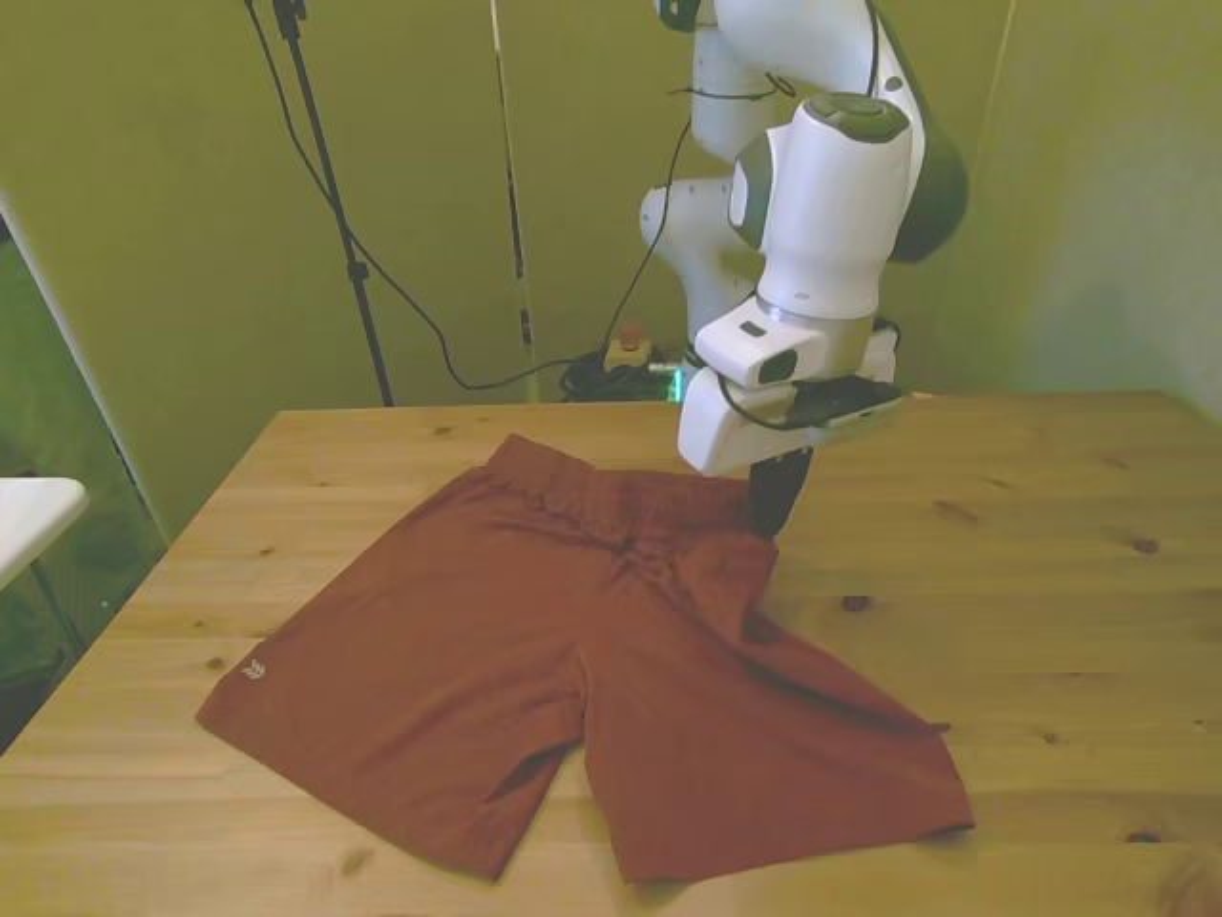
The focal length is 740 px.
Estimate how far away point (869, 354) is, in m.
0.584
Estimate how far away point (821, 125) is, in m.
0.459
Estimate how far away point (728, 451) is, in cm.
55.3
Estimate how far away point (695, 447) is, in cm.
55.2
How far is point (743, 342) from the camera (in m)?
0.521
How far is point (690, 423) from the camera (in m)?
0.553
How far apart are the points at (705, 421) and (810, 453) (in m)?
0.132
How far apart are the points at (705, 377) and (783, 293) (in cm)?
8.0
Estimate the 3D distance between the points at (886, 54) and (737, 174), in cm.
18.7
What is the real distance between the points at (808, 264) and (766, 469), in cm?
18.2
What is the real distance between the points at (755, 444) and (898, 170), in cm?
20.9
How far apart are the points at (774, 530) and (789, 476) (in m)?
0.055
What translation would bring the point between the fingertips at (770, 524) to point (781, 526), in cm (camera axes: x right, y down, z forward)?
0.8, 0.1, -0.9
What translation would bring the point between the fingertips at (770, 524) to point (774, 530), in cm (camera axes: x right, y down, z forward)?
0.1, 0.4, -1.2
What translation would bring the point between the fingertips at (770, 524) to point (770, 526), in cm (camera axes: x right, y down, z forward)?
-0.4, 0.0, -1.8
